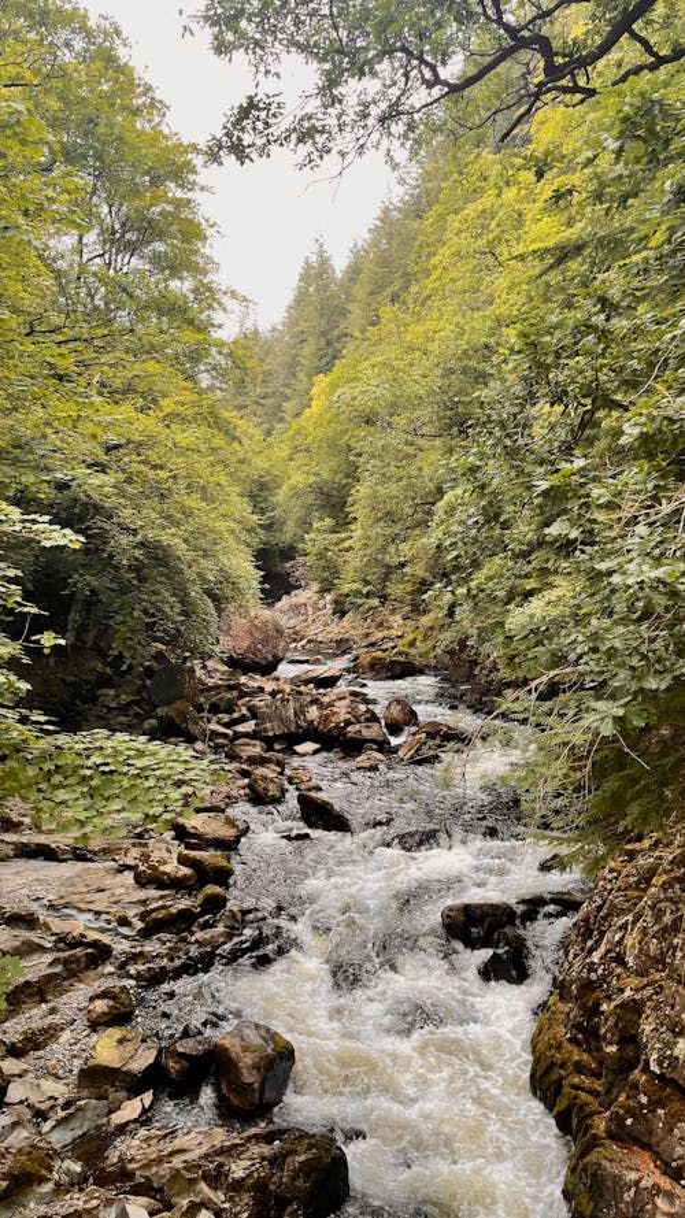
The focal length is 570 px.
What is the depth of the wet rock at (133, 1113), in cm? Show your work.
Endpoints: (108, 1126), (153, 1096)
True size ≈ 36.3 cm
Apparent size = √((153 − 108)² + (1126 − 1096)²) = 54 px
Depth = focal length × true size / apparent size = 570 × 36.3 / 54 = 383.2 cm
